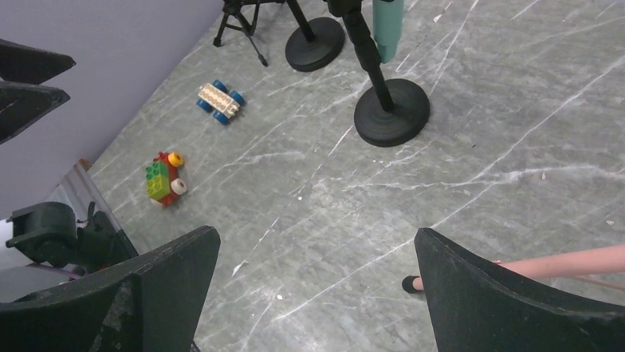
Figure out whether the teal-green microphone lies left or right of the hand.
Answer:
right
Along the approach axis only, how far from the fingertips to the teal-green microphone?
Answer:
about 30 centimeters
